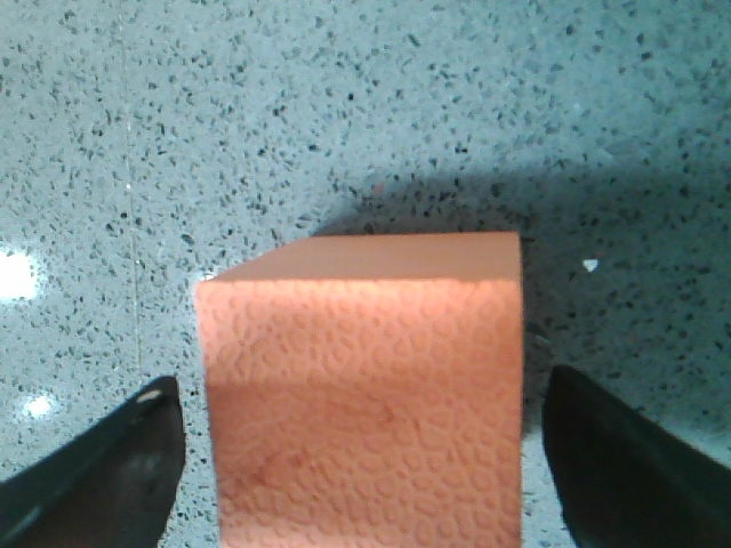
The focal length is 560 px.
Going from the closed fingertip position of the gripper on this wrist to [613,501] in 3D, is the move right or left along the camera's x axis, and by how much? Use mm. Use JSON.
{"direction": "right", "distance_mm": 36}

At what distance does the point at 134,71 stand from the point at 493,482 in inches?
5.85

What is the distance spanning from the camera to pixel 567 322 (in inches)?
5.86

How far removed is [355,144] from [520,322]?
0.082 metres

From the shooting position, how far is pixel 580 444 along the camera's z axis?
0.098 metres

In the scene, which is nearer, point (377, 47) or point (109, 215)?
point (377, 47)

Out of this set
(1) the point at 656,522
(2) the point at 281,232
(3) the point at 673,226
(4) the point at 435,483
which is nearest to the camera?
(1) the point at 656,522

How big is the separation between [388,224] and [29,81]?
123mm

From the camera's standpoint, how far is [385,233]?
0.157m

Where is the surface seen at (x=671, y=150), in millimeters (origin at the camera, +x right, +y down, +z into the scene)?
(74, -27, 136)

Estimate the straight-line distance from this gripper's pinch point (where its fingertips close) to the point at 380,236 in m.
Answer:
0.054

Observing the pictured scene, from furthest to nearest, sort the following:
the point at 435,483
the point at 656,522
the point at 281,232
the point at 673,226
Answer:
the point at 281,232
the point at 673,226
the point at 435,483
the point at 656,522

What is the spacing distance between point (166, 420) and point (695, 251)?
0.413 feet

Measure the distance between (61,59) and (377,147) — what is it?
4.06 inches

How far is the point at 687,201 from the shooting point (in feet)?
0.450

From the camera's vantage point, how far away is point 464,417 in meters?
0.094

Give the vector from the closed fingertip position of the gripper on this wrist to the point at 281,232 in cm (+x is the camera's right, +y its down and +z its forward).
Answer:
(-2.7, -4.0, 4.8)

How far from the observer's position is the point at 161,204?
6.82 inches

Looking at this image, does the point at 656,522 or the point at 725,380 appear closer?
the point at 656,522

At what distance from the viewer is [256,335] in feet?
0.332

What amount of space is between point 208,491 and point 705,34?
0.190 metres

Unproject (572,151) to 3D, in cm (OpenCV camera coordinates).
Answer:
(5.3, -2.7, 14.2)

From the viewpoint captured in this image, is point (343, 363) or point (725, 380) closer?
point (343, 363)

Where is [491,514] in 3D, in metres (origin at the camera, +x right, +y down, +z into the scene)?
(0.022, 0.043, 0.096)

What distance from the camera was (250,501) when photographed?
0.352ft

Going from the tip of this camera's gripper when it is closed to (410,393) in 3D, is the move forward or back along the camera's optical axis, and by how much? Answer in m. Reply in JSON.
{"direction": "back", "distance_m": 0.021}

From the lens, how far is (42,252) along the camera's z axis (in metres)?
0.187
